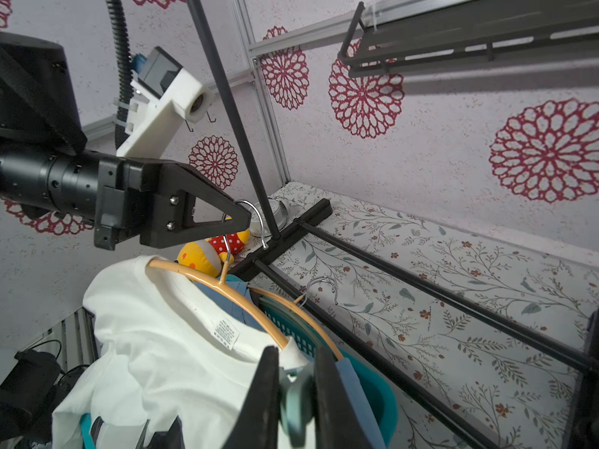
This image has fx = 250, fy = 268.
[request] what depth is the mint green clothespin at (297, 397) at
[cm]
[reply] Seen from the camera, the mint green clothespin at (297, 397) lies at a depth of 7.0 cm.
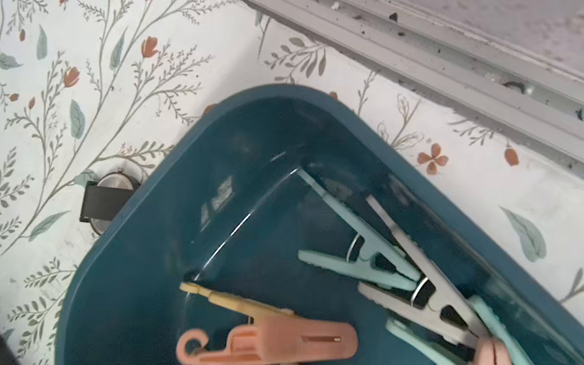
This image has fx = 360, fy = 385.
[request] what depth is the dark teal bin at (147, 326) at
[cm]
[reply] Seen from the camera, the dark teal bin at (147, 326) lies at a depth of 19.5 cm.
